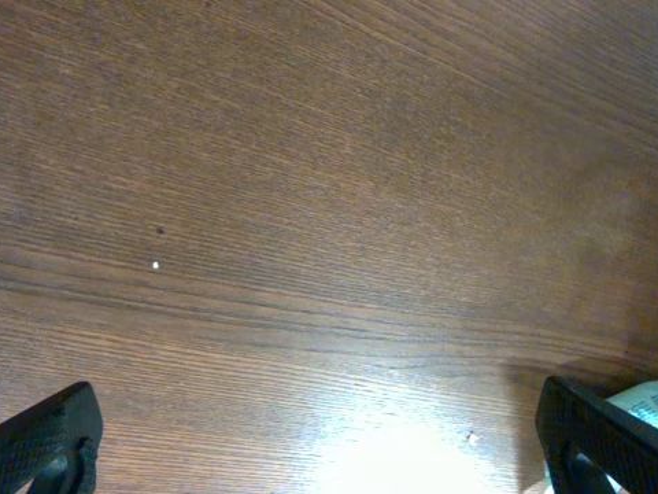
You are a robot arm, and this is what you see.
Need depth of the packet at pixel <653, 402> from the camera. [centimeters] The packet at pixel <653, 402> sits about 30.6 centimetres away.
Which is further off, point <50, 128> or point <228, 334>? Point <228, 334> sits farther back.
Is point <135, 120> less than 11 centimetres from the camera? No.
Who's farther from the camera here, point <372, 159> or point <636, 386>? I'd go with point <636, 386>.
